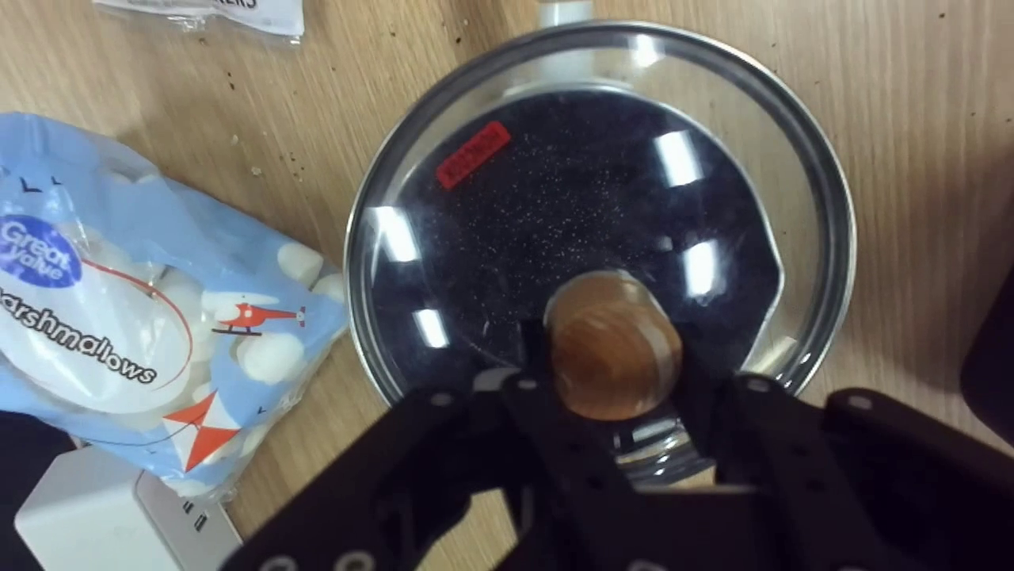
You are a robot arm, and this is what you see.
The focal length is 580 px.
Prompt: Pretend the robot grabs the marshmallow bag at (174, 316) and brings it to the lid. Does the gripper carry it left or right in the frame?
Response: right

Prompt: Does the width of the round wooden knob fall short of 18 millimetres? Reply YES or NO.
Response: NO

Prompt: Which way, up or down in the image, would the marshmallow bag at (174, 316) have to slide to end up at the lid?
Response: up

